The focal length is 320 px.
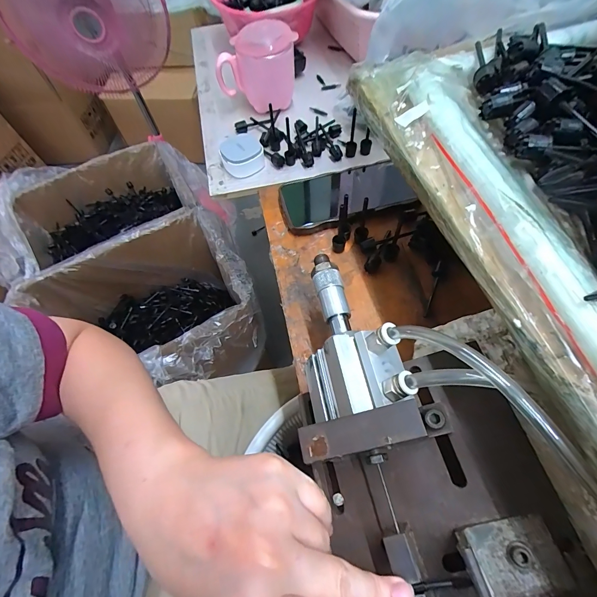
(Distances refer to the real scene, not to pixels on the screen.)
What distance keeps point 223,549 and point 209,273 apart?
2.653 feet

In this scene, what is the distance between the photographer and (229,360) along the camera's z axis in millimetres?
636

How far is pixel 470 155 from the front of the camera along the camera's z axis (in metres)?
0.206

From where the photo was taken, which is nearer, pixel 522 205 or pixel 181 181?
pixel 522 205

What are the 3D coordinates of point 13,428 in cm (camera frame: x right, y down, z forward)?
(-19.4, 8.9, 21.8)

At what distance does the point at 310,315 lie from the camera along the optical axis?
32.5cm

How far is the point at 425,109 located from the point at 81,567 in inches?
17.42

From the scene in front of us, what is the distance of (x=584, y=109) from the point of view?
0.208 metres

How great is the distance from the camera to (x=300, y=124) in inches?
18.03

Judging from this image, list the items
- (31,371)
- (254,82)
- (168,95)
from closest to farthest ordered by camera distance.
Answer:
(31,371) < (254,82) < (168,95)

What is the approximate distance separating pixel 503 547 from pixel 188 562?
17.6 centimetres

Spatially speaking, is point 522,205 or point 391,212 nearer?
point 522,205

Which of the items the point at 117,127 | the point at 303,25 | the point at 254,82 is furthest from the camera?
the point at 117,127

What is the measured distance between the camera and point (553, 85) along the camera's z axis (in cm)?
20.6

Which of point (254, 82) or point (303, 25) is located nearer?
point (254, 82)

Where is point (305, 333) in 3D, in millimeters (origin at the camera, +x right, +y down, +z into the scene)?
(7, 35, 319)

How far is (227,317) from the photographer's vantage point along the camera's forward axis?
2.033ft

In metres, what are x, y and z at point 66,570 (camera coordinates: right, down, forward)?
(-0.178, 0.208, 0.244)

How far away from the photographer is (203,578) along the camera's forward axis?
5.40 inches

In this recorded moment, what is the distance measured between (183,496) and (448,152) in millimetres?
262

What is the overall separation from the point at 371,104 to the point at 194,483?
0.989 feet

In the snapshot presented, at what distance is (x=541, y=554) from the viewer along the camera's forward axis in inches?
7.03

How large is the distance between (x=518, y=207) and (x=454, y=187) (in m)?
0.043
